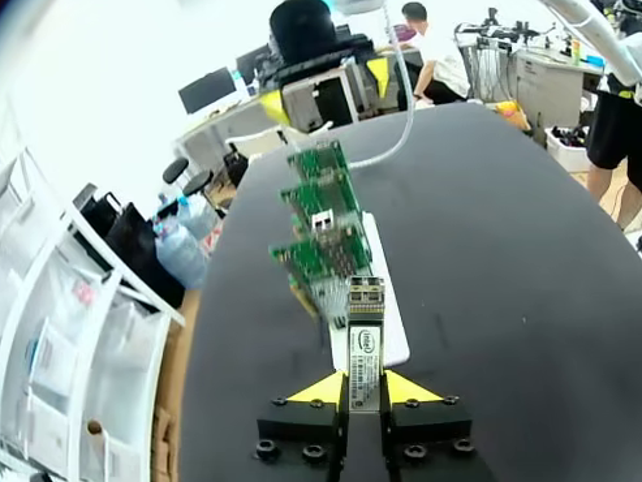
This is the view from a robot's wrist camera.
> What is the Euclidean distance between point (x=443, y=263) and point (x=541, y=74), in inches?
74.9 inches.
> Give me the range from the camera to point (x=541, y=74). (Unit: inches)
44.2 inches.
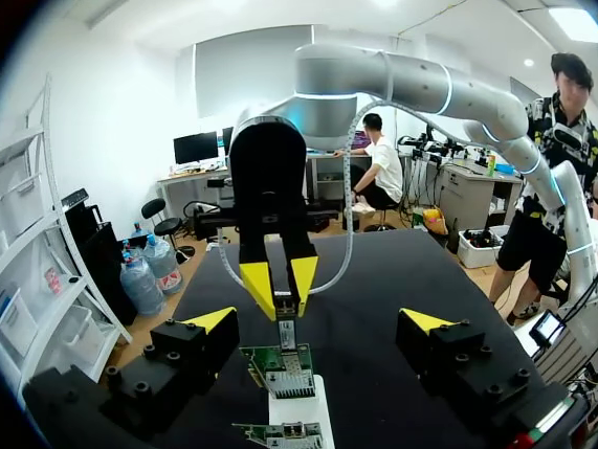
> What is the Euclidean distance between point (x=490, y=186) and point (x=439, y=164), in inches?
21.4 inches.
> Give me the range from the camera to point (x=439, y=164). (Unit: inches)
66.9 inches.
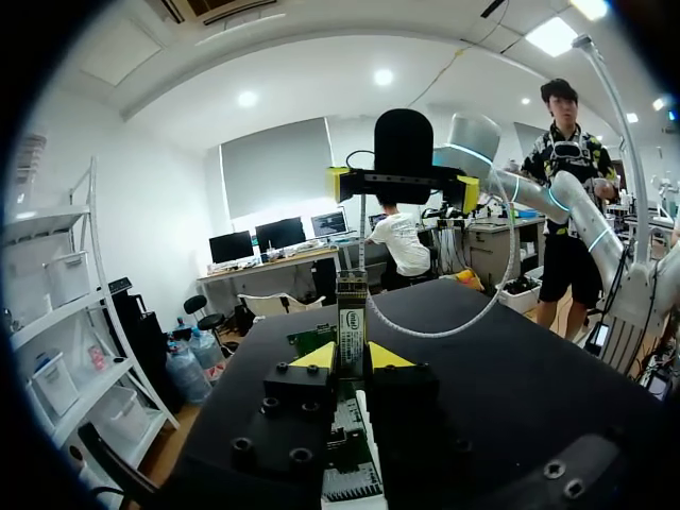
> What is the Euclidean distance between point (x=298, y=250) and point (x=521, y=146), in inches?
176.7 inches.
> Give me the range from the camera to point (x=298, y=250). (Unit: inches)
106.0 inches.
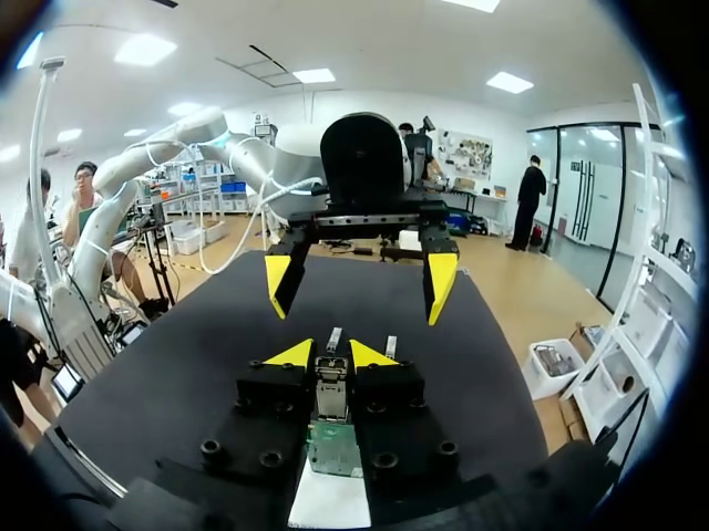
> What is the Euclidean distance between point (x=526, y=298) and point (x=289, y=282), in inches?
97.4 inches.
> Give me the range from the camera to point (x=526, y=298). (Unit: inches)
67.7 inches.
